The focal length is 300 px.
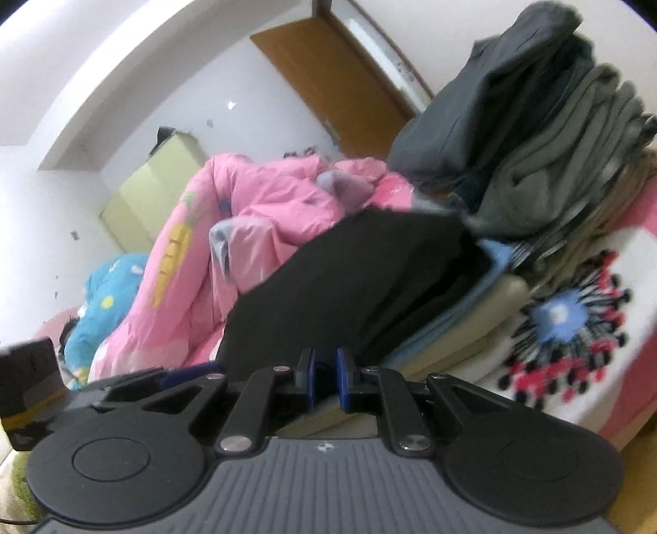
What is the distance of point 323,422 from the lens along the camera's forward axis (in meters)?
0.17

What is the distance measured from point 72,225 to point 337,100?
92.48 inches

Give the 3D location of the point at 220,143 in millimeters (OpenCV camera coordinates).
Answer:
(-934, -1245, 2439)

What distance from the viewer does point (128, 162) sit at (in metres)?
2.44

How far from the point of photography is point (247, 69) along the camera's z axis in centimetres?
219.9

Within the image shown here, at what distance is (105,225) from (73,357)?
1.87 meters

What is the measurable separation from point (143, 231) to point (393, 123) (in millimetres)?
2281

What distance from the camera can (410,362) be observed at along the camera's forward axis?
0.548ft

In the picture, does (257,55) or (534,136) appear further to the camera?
(257,55)

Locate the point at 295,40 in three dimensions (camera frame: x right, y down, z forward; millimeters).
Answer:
(-250, -2001, 1946)

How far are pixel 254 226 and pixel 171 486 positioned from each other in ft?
2.28

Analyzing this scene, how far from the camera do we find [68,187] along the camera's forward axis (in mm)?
1914

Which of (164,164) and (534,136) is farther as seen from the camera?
(164,164)

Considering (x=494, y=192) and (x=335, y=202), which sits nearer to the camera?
(x=494, y=192)

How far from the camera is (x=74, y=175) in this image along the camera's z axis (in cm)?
204.3

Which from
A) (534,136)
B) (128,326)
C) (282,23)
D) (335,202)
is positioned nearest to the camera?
(534,136)

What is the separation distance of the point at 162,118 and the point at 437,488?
319.7cm

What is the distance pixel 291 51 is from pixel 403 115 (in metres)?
1.10

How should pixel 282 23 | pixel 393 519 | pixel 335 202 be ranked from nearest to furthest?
pixel 393 519
pixel 335 202
pixel 282 23

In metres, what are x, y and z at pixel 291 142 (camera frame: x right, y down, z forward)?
(-0.288, -1.205, 2.437)

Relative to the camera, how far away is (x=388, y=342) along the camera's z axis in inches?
6.39

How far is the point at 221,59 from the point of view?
214.7 cm

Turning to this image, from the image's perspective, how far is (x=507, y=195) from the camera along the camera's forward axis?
17.2 cm
